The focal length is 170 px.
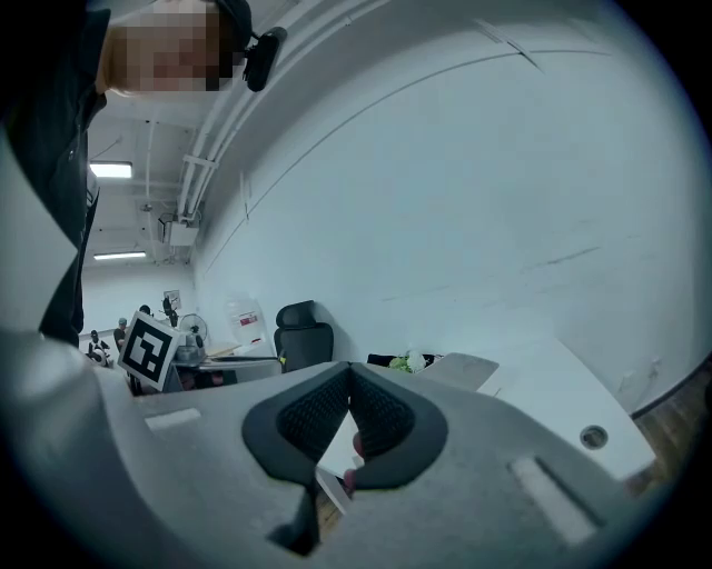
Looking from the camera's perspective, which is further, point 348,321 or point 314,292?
point 314,292

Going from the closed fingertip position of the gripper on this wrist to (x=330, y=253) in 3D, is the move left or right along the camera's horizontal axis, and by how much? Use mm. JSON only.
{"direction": "left", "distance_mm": 125}

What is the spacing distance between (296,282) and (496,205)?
1183 millimetres

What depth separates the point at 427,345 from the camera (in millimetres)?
713

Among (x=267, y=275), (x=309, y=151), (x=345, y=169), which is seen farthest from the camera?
(x=267, y=275)

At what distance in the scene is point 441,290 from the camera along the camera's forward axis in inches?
26.10

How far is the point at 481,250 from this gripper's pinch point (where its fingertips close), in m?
0.70

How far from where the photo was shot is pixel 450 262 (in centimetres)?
63.1

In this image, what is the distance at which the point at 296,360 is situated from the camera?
105.3 cm

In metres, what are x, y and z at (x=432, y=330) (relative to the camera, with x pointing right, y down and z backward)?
(0.349, 0.219, -0.697)

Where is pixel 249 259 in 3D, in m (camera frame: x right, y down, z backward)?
(-1.026, -0.219, -1.495)

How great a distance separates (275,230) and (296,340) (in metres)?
0.84

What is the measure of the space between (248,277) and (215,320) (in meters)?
1.94

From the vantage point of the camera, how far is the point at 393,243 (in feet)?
2.47

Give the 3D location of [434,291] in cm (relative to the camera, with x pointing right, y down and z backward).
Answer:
(34.3, 4.3, -67.8)

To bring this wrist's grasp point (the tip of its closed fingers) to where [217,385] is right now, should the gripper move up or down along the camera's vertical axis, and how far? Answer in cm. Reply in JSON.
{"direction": "down", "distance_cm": 7.0}

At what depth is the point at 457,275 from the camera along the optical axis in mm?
619

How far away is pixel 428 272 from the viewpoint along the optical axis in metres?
0.68

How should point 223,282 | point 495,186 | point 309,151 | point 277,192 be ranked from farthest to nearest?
point 223,282 > point 277,192 > point 309,151 > point 495,186

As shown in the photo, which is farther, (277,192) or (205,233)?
(205,233)

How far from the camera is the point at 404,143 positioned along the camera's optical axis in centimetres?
64.8

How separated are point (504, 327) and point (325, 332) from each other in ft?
2.87

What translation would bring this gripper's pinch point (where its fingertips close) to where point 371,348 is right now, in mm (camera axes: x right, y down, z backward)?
(99, 312, -774)

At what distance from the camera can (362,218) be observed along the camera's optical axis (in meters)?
0.82

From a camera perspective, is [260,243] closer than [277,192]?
No

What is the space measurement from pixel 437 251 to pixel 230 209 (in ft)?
7.35

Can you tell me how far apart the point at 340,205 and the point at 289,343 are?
3.130 ft
